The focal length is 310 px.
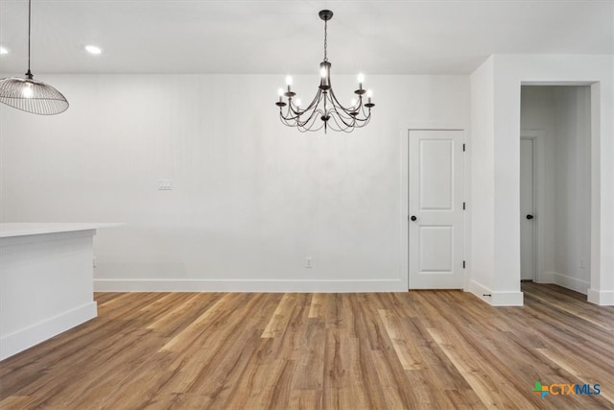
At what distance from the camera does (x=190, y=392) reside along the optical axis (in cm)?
185

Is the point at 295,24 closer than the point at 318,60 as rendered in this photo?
Yes

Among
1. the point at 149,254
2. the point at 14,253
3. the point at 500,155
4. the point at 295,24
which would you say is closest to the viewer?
the point at 14,253

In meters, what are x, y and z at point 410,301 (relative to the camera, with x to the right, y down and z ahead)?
(1.21, 1.12, 3.68)

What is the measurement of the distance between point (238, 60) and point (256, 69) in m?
0.30

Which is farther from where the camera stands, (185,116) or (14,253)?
(185,116)

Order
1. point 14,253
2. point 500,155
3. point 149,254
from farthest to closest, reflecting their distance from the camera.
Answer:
point 149,254
point 500,155
point 14,253

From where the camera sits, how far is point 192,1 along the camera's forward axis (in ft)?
8.65

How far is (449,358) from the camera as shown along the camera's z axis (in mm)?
2246

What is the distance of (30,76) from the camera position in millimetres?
2453

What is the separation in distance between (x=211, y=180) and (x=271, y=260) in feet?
4.34

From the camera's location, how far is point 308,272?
4125 mm

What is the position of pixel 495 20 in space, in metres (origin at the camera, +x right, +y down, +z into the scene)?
(1.72, -1.68, 2.88)

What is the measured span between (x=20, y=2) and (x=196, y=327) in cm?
320

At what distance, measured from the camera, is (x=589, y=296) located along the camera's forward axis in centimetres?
362

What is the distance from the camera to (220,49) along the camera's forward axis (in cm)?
347

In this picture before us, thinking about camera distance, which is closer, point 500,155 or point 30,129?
point 500,155

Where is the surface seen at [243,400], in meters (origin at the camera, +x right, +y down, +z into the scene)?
(-0.36, 1.10, 1.77)

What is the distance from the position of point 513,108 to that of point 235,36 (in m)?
3.13

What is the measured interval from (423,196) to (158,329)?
338 cm

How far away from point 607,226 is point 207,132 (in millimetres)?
4841

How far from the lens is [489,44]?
10.9 ft

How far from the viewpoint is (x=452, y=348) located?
2.42 m
